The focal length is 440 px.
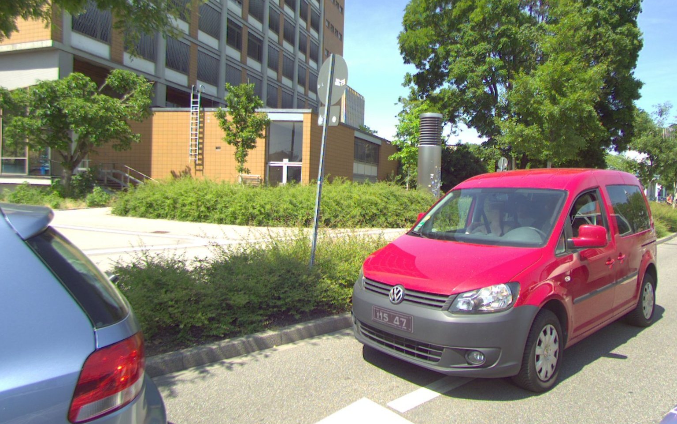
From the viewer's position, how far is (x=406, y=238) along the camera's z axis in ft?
14.5

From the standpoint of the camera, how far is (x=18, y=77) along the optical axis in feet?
73.4

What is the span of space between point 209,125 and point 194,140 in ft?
3.91

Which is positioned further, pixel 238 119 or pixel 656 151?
pixel 656 151

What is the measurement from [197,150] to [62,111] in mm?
6544

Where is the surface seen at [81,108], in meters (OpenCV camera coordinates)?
(-11.21, -4.34, 18.78)

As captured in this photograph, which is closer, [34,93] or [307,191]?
[307,191]

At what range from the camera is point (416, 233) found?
457 centimetres

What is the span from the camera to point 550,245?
3662mm

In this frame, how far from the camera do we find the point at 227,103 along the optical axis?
1653cm

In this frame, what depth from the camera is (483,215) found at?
5.40 meters

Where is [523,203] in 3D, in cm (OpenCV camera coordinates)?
(244, -11, 581)

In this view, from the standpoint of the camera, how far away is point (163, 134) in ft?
79.4

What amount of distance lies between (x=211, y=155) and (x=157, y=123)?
3844 mm

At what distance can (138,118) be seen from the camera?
1983 cm

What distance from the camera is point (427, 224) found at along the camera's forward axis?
494 cm

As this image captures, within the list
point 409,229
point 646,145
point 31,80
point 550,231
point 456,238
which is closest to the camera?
point 550,231

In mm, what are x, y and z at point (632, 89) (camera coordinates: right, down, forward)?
(18749, -7520, 27826)

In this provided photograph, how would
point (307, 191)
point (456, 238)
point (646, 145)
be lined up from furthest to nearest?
point (646, 145) > point (307, 191) > point (456, 238)

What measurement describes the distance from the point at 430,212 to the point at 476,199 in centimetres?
97

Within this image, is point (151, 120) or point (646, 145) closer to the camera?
point (646, 145)

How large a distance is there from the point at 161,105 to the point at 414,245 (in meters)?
28.1

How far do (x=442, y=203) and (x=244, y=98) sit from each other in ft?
43.2
